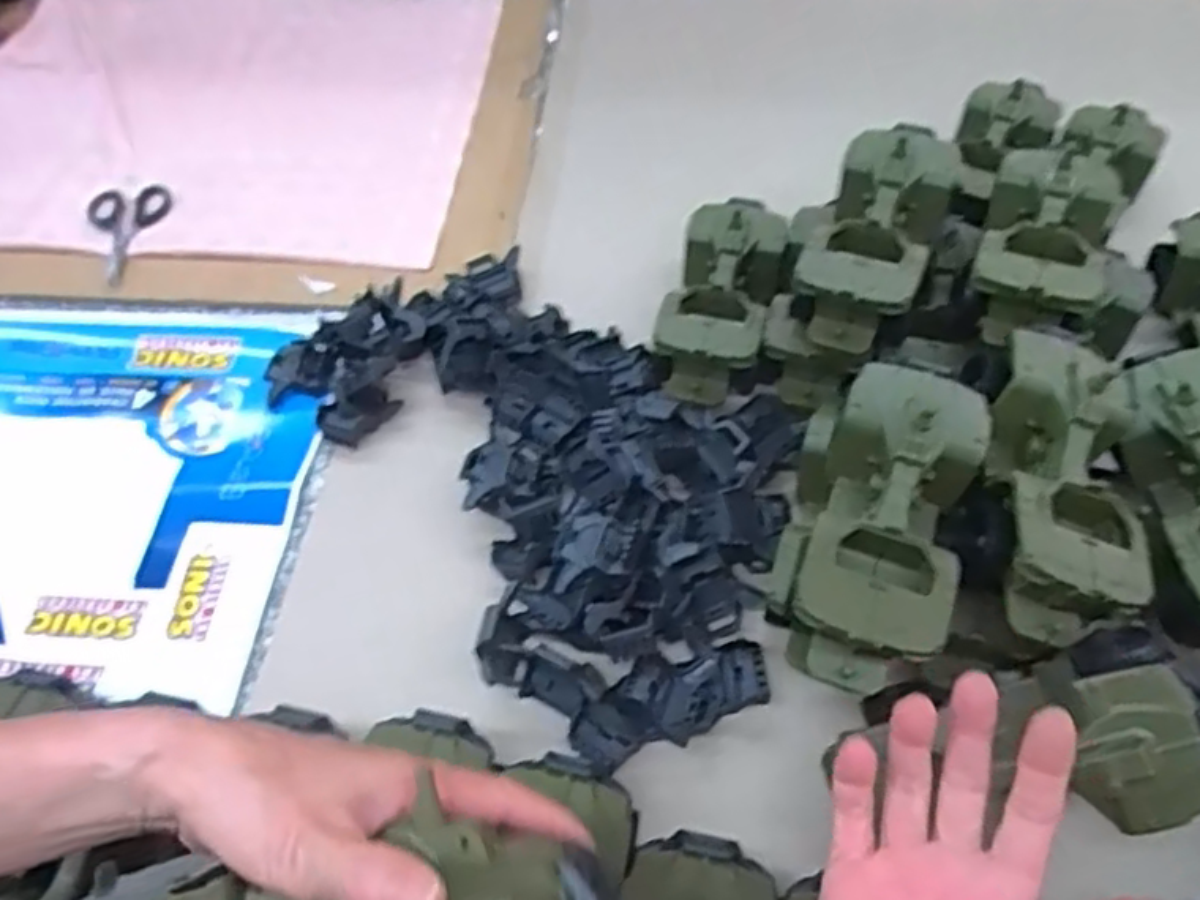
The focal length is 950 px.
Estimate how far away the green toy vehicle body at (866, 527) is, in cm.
53.8
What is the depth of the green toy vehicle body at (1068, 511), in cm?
54.4
